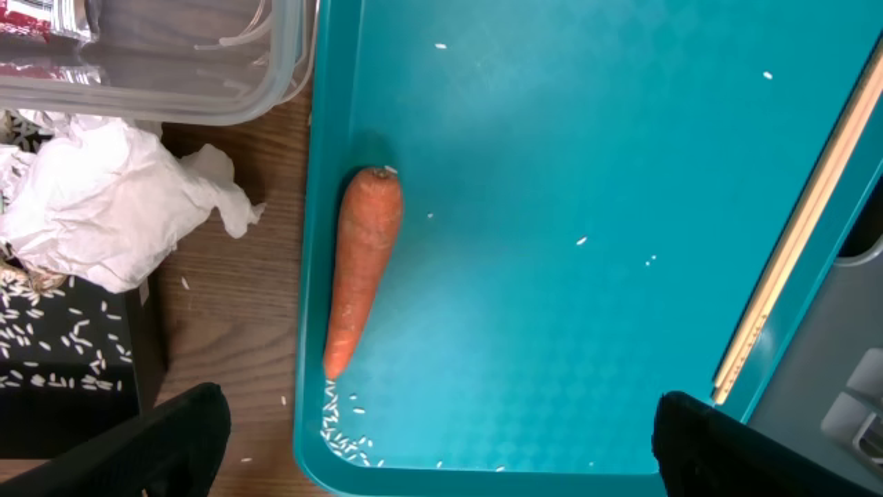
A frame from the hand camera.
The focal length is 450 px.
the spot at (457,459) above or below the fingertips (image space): below
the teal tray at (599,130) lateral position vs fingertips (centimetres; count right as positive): 8
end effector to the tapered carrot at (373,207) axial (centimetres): 12
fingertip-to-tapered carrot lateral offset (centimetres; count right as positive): -3
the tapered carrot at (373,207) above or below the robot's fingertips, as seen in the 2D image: above
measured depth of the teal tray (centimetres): 23
